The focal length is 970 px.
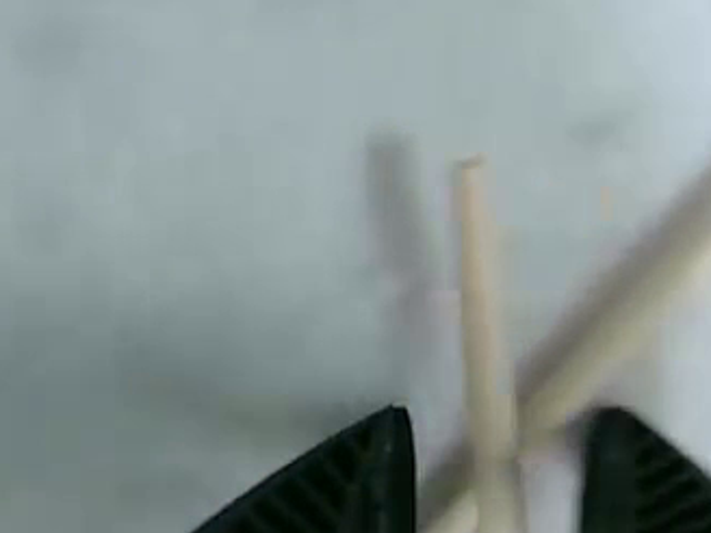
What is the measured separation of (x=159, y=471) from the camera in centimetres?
12.4

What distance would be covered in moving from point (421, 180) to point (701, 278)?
36mm

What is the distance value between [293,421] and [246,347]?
0.011 metres

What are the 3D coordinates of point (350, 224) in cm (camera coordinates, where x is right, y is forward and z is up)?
(-0.1, 11.8, 0.5)

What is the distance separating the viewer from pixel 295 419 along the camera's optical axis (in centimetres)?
12.2

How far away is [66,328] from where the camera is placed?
0.404ft

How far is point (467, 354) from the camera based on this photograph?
0.119 m

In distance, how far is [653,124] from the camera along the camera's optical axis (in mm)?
113

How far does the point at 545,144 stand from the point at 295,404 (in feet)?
0.144

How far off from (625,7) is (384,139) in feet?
0.104

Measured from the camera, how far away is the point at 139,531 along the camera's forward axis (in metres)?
0.126

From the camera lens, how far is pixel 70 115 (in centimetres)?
12.0

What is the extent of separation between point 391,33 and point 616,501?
59mm

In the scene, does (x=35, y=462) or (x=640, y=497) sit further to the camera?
(x=35, y=462)

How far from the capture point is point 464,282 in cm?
11.8

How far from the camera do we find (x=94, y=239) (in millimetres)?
121

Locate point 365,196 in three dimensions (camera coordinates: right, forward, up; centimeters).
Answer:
(0.1, 11.8, 0.8)

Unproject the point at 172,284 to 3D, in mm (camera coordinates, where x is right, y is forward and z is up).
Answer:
(-22, 121, -2)
